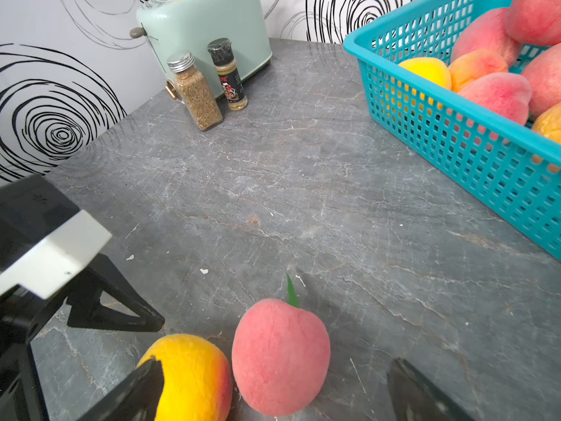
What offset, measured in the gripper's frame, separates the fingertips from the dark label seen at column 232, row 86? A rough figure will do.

Roughly 83 millimetres to the left, 83 millimetres up and 417 millimetres forward.

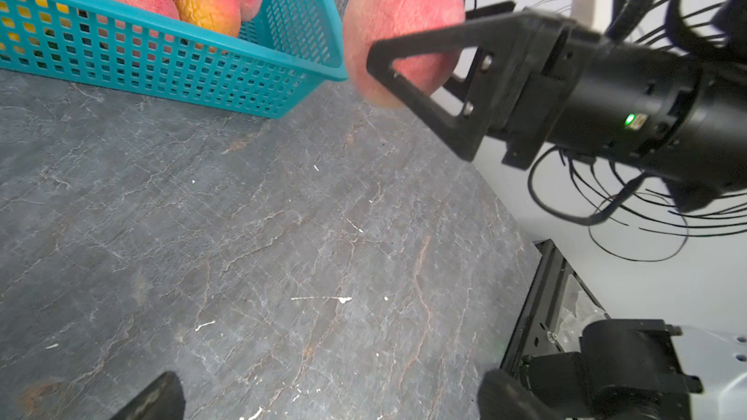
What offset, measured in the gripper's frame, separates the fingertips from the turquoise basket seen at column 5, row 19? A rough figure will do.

Roughly 222 millimetres to the left, 100 millimetres up and 183 millimetres forward.

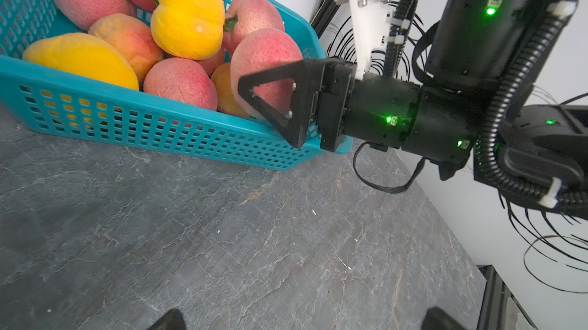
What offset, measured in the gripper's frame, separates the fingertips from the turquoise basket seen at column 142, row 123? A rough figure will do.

Roughly 143 millimetres to the left, 28 millimetres up and 157 millimetres forward.

